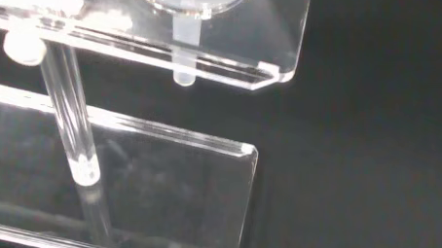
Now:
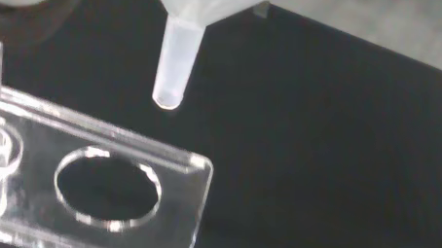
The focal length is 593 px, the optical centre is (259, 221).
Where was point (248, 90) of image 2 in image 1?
out of view
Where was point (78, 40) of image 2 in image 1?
out of view
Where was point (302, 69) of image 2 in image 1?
out of view
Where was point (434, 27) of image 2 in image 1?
out of view
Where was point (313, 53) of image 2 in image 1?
out of view
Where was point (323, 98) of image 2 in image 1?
out of view
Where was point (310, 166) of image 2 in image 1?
out of view
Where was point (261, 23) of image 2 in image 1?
out of view
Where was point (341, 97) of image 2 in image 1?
out of view
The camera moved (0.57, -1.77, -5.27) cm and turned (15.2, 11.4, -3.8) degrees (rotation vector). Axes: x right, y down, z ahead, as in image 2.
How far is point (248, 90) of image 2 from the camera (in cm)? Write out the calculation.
Match in image 1: out of view, so can't triangulate
Depth by eye ≈ 65.4 cm
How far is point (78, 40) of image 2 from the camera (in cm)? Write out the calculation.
Match in image 1: out of view, so can't triangulate
Depth by eye ≈ 60.2 cm
